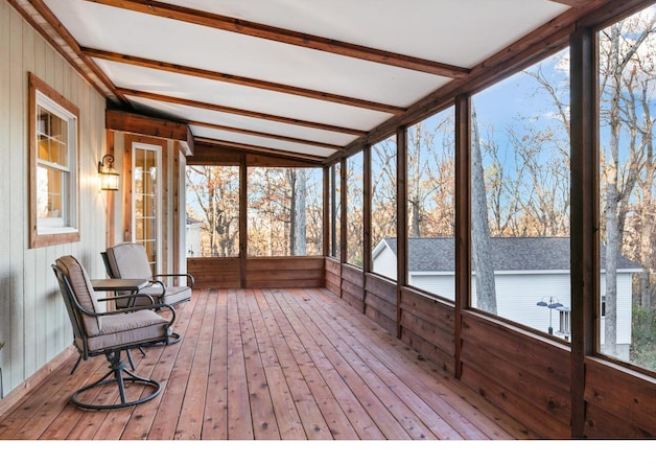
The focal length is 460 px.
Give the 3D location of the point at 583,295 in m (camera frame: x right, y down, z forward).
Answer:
(1.32, 0.33, 2.37)

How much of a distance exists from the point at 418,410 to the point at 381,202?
10.6 feet

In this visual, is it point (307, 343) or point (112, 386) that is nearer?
point (112, 386)

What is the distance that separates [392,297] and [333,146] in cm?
299

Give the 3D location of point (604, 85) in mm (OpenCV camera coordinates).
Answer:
(1380, -733, 2279)

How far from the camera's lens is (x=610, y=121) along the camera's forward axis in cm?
226

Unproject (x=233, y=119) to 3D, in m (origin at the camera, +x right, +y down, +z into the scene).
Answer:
(-1.30, -1.55, 6.30)

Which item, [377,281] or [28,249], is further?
[377,281]

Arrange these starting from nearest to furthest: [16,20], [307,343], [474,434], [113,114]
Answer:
[474,434]
[16,20]
[307,343]
[113,114]

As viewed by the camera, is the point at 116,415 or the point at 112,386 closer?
the point at 116,415

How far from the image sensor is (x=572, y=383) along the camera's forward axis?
2409mm

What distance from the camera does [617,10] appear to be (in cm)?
213

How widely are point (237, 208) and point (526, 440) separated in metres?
7.11

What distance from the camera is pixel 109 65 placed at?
454 centimetres

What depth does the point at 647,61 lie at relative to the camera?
2052 millimetres

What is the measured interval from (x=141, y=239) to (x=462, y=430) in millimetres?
4844

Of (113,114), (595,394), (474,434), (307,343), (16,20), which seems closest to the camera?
(595,394)

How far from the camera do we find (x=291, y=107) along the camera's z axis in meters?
5.17

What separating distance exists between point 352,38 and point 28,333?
322cm

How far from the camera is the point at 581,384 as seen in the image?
235cm

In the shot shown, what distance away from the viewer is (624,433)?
2099 millimetres

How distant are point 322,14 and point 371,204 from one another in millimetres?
3642

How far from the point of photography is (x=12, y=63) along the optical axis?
3.13 m
